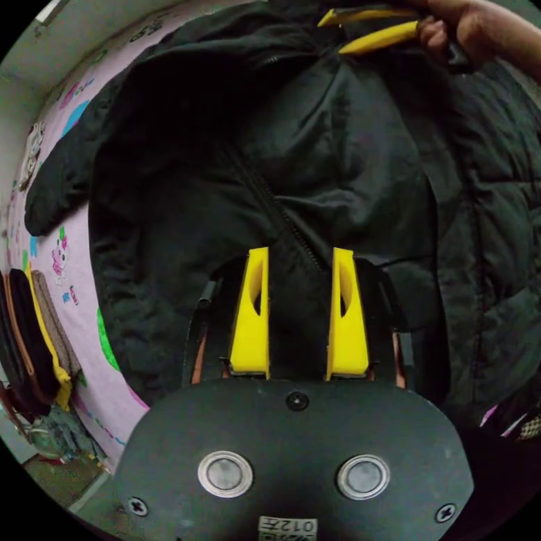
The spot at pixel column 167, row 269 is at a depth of 154 mm.
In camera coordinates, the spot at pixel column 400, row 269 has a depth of 125 mm.
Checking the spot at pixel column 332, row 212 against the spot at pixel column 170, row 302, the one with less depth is the spot at pixel column 332, row 212.
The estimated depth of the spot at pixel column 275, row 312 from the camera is 146 mm.
